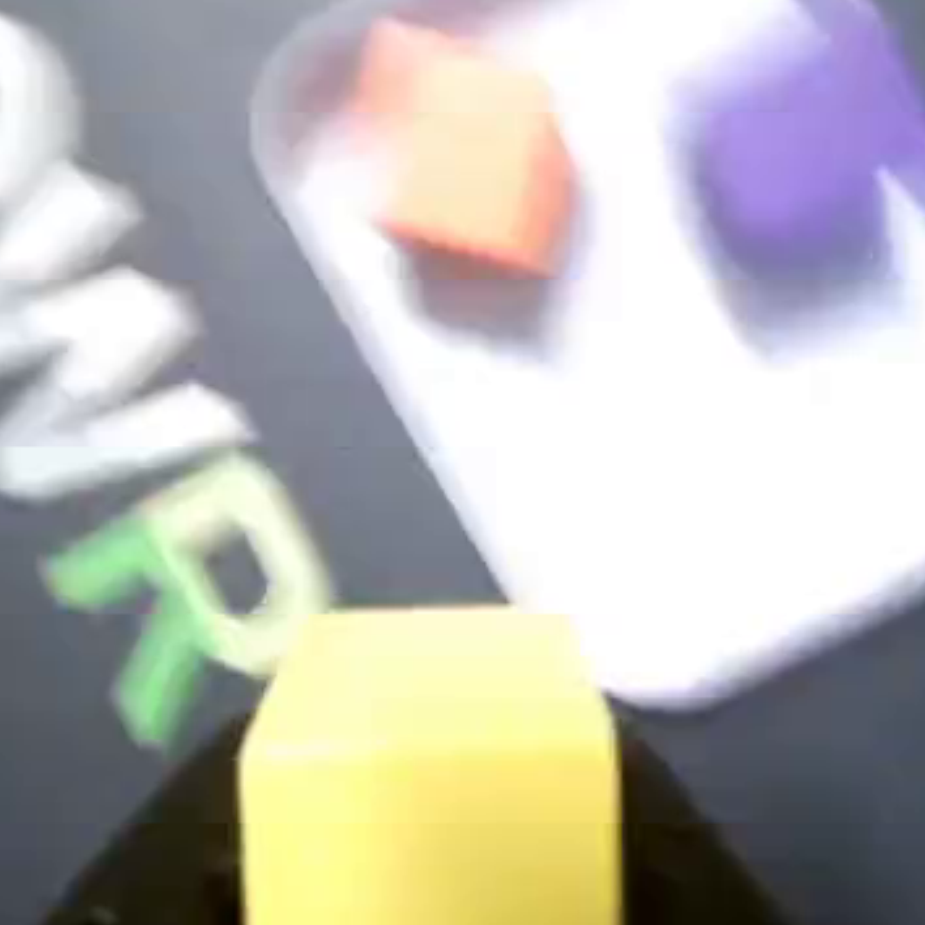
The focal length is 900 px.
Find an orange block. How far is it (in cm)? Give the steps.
Pixel: (487, 186)
Opposite edges: (435, 246), (490, 58)
Apparent size = sqrt((490 - 435)^2 + (246 - 58)^2) = 196 px
True size ≈ 2.4 cm
Distance from the camera = focal length * true size / apparent size = 900 * 2.4 / 196 = 11.0 cm
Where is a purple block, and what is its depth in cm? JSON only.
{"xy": [795, 139], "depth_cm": 10.6}
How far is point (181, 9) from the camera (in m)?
0.139
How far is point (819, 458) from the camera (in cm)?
13.1
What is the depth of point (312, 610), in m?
0.140
